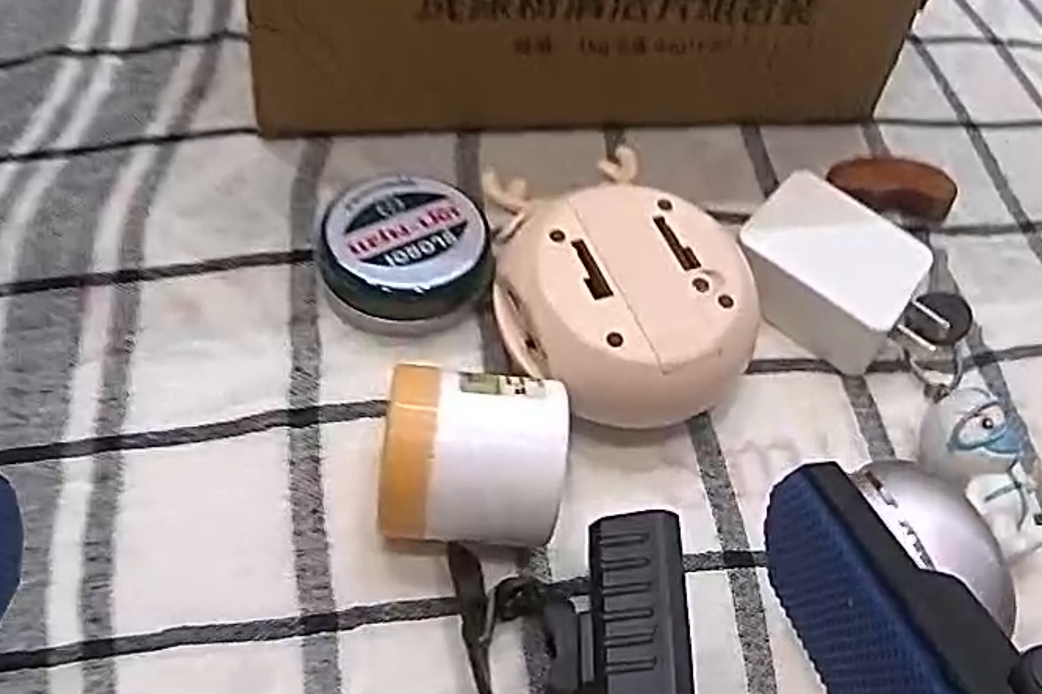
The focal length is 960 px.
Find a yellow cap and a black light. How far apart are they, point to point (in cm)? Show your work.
Yellow cap: at (412, 455), depth ≈ 19.9 cm
Black light: at (640, 677), depth ≈ 17.2 cm
Offset across the image ≈ 6.2 cm
Depth offset = 19.9 - 17.2 = 2.7 cm
Distance = sqrt(offset across the image^2 + depth offset^2) = sqrt(6.2^2 + 2.7^2) = 6.8 cm
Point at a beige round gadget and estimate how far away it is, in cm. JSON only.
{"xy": [632, 310], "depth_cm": 23.1}
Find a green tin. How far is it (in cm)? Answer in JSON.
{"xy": [406, 247], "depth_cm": 26.4}
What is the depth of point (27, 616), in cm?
20.1
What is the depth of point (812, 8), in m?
0.293
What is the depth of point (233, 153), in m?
0.317
